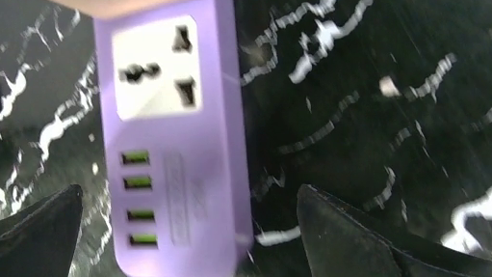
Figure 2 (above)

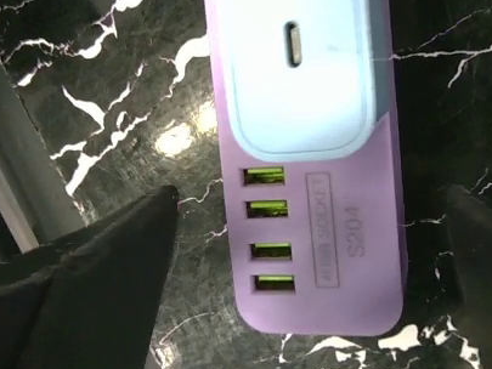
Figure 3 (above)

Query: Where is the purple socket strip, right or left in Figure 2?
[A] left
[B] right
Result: A
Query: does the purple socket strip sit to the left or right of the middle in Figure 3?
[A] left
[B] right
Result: B
